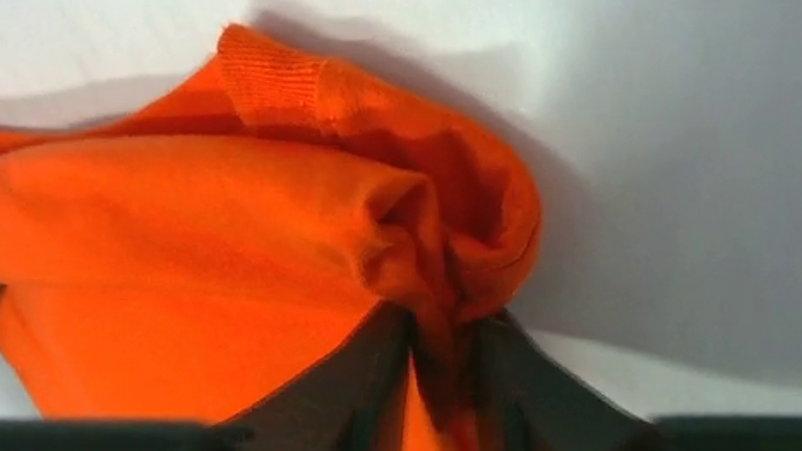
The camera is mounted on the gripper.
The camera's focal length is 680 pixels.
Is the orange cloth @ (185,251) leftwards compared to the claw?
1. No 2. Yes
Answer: 2.
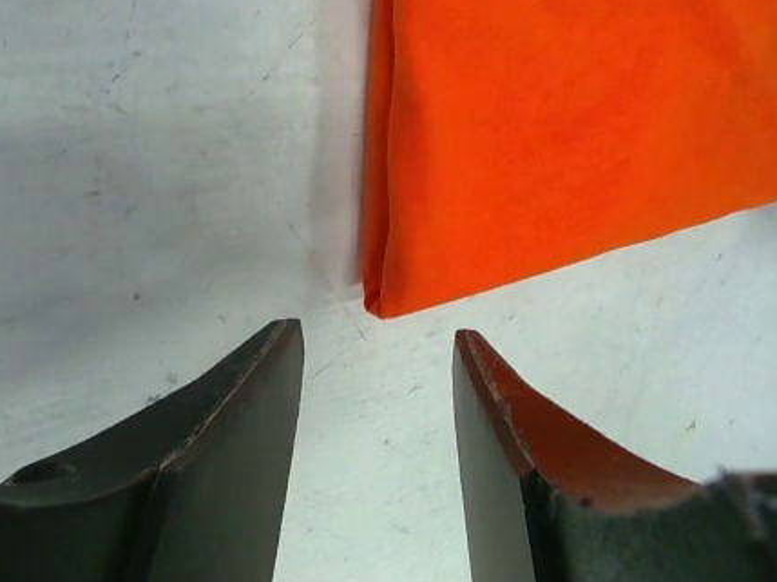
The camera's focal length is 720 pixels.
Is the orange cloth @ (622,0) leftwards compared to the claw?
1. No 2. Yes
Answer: 1.
